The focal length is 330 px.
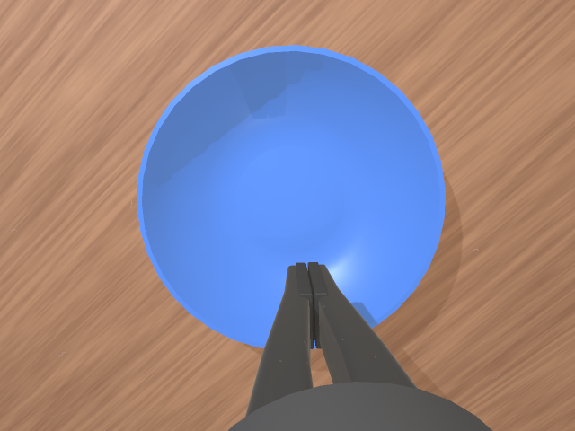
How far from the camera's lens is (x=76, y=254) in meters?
0.24

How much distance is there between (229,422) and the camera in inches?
10.46

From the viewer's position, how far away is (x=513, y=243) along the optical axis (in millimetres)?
234

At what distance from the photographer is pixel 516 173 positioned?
0.23m

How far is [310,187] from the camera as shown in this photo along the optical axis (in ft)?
0.75

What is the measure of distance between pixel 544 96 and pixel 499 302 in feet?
0.48

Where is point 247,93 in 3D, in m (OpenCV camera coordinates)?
(-0.024, -0.074, 0.199)

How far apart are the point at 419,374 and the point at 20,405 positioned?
0.32 m

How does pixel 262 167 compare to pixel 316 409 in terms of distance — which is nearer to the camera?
pixel 316 409

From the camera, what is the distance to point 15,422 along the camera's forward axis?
0.891 feet

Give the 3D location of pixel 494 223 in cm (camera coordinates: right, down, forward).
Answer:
(14.6, 0.5, 23.2)

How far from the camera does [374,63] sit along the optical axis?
216 mm

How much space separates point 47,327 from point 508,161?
0.36 m

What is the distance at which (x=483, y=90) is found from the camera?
0.713 feet

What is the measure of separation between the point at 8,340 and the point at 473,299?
0.36 meters

